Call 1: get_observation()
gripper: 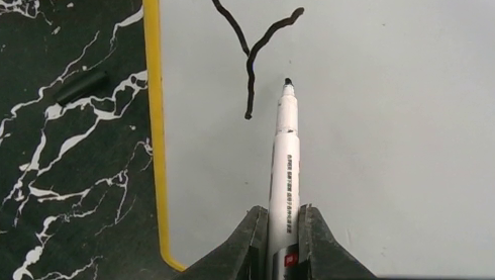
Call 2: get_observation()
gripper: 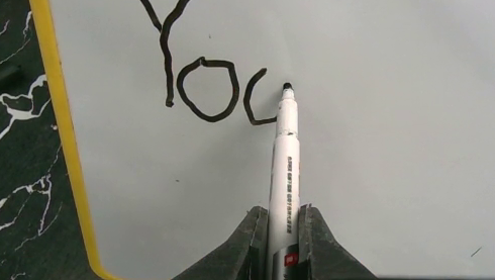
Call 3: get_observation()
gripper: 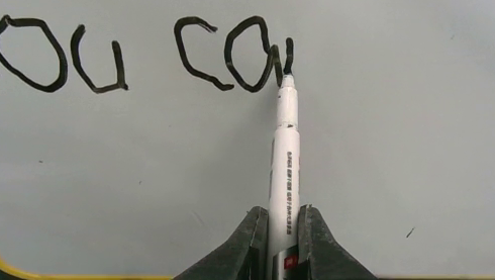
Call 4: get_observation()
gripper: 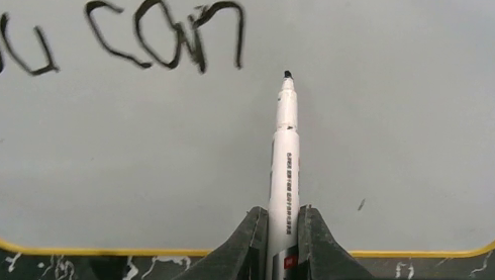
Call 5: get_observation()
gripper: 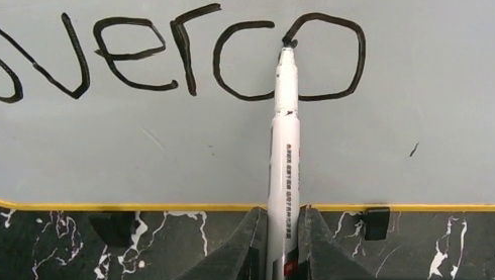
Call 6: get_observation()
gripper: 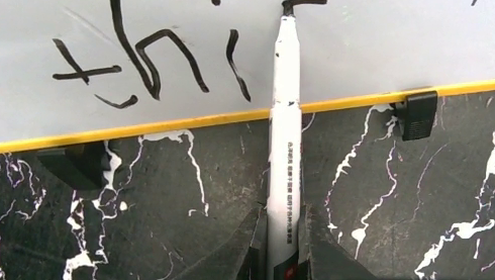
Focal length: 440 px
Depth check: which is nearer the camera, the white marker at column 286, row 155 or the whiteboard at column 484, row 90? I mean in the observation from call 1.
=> white marker
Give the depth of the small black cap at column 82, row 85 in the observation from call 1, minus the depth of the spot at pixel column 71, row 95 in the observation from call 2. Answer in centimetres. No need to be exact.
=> 17
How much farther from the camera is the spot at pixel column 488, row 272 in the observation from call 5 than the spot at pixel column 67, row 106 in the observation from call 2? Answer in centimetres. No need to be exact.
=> 7
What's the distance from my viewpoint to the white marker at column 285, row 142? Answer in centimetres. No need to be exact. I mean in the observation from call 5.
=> 14
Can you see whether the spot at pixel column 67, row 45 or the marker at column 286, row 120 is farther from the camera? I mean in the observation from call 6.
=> spot at pixel column 67, row 45
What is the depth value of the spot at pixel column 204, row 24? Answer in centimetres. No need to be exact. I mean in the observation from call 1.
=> 19
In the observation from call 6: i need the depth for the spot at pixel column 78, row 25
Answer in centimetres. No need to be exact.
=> 15
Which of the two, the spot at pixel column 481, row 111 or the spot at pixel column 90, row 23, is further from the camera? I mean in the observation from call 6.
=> spot at pixel column 481, row 111
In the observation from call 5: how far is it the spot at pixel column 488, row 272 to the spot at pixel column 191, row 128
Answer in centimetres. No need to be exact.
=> 21
